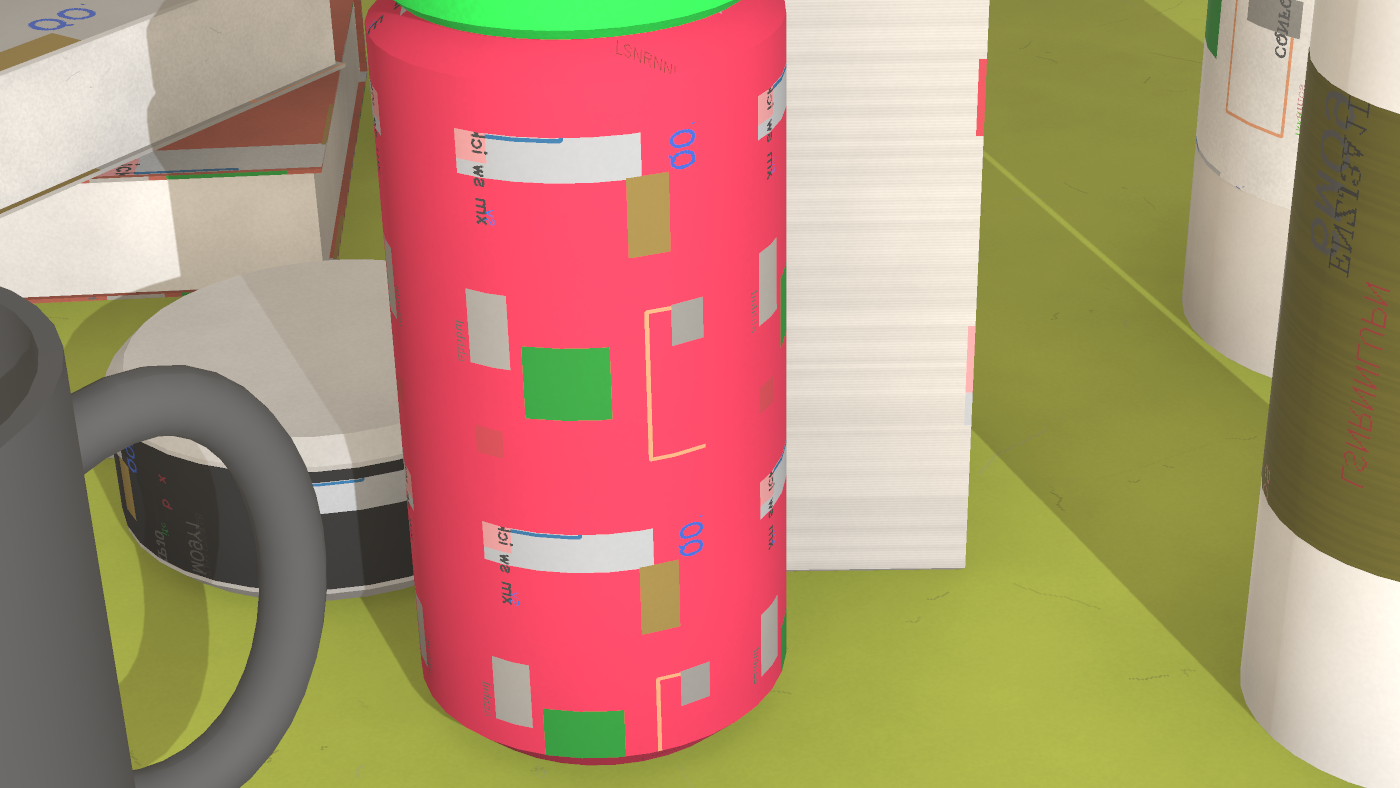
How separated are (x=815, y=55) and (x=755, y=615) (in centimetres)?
9.5

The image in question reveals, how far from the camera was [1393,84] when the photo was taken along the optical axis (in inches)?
12.96

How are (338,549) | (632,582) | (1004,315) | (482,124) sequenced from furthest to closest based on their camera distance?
(1004,315), (338,549), (632,582), (482,124)

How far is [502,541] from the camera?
1.191 ft

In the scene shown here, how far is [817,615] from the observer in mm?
426

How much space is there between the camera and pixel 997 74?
0.68 meters

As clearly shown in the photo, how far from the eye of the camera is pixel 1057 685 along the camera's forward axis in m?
0.41

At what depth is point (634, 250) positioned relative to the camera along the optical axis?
33.8 centimetres

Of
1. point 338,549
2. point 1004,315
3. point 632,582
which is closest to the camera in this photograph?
point 632,582

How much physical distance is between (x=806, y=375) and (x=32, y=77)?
0.21 meters

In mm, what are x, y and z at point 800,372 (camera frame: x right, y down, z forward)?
(18, -4, 419)

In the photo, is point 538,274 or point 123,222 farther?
point 123,222

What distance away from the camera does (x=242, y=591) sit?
43.2 cm

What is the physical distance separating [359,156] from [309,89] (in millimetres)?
45

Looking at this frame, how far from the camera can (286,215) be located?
54.6 cm

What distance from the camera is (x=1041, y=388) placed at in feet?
1.65

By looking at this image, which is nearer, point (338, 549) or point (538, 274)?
point (538, 274)

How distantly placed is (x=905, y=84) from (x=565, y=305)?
0.280 feet

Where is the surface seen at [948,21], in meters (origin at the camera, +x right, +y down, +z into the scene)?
(0.042, -0.062, 0.388)

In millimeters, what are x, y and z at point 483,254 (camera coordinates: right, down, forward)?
(-32, -20, 340)

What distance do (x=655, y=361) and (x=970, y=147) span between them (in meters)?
0.08

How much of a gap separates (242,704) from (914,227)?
0.14m

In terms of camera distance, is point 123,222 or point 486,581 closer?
point 486,581
